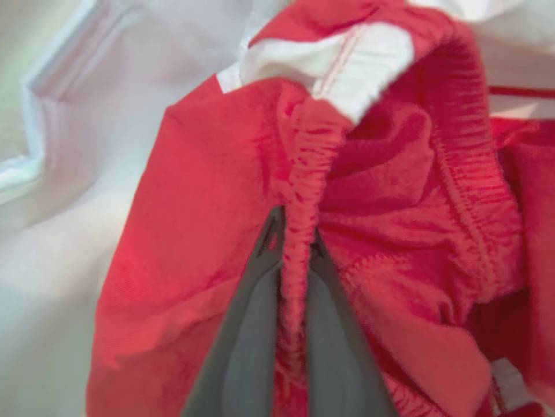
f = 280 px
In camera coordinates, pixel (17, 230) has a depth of 81 mm.
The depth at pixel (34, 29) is 66 mm.
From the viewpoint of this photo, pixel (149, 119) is 106 mm away.
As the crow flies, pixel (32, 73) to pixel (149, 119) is 40 mm.
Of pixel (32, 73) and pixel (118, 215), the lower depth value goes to pixel (32, 73).
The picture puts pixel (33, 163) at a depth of 76 mm.
